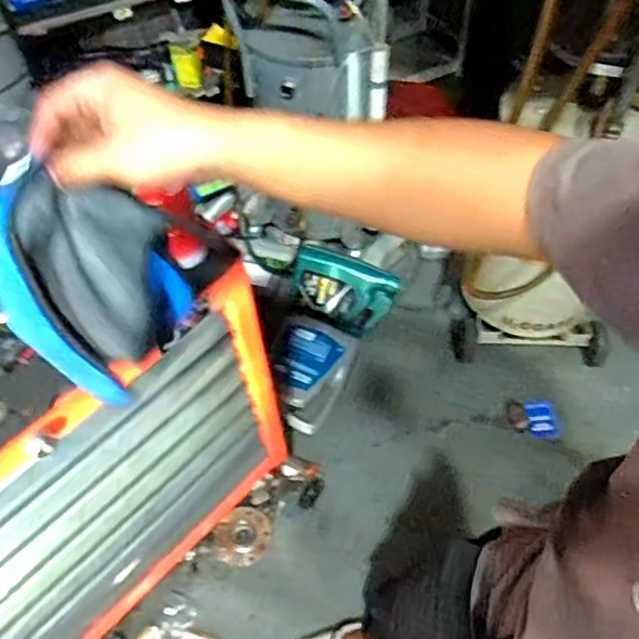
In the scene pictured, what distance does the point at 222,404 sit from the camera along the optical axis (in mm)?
1077

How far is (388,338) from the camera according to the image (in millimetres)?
1732

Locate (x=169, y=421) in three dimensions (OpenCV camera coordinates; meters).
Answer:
(-0.235, 0.161, 0.955)

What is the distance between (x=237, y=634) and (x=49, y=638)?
16.49 inches

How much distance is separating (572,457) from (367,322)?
2.098 ft

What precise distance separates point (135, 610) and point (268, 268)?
99.2 centimetres

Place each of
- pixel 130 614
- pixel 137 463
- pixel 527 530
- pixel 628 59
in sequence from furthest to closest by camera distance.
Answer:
pixel 130 614 > pixel 628 59 > pixel 137 463 > pixel 527 530

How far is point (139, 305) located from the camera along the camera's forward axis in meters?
0.473

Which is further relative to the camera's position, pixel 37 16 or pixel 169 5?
pixel 169 5

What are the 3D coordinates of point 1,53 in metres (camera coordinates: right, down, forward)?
(-1.033, -0.864, 1.976)

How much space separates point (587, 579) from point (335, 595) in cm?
117.3

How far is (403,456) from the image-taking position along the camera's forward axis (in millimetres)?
1609

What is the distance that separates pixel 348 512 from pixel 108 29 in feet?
5.483

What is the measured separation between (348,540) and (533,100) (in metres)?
1.073

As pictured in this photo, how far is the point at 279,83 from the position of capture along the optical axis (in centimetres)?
153.3

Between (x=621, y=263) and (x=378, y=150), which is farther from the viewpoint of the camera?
(x=378, y=150)

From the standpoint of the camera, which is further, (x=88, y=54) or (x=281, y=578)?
(x=88, y=54)

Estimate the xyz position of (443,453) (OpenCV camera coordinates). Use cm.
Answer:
(33.0, 35.6, 161.9)

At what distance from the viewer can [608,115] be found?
1125 millimetres

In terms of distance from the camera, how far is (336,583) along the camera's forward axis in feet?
4.671

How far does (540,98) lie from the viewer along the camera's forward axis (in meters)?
1.245

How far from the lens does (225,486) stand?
51.55 inches

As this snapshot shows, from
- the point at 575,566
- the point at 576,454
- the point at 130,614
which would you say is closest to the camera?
the point at 575,566
